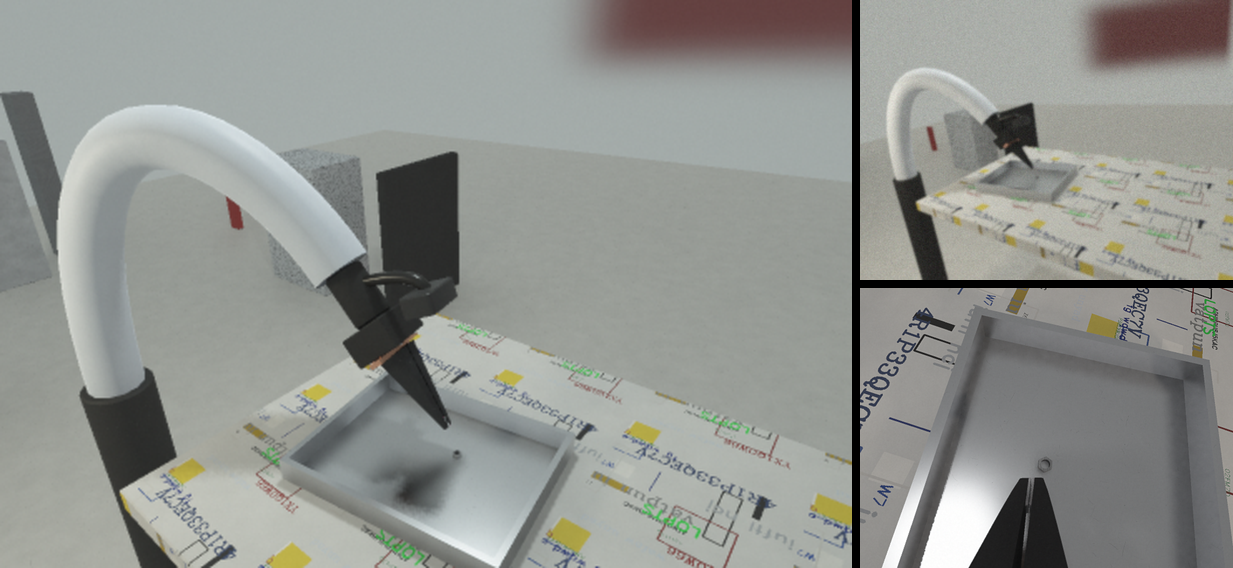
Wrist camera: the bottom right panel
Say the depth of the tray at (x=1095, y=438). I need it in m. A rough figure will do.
0.18 m

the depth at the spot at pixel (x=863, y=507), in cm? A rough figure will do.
15 cm

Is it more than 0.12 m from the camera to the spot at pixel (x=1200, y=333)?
yes

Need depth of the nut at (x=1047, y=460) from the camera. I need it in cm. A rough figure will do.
17 cm

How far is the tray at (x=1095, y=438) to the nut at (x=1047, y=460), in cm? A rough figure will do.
4 cm

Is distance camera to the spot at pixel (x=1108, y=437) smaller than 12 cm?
no

